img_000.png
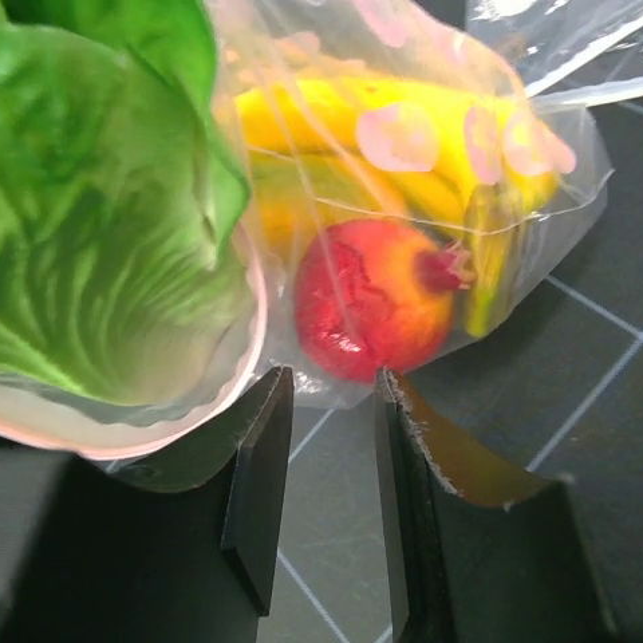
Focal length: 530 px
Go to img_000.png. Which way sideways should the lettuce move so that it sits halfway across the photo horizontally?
right

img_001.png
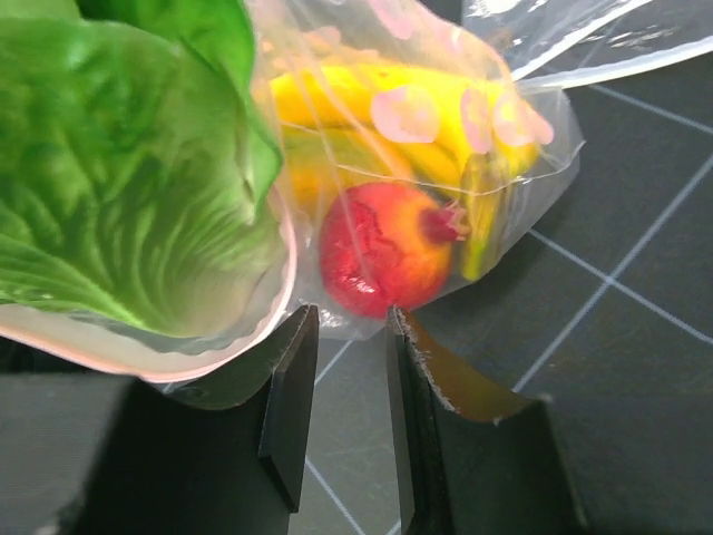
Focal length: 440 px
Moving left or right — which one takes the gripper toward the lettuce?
left

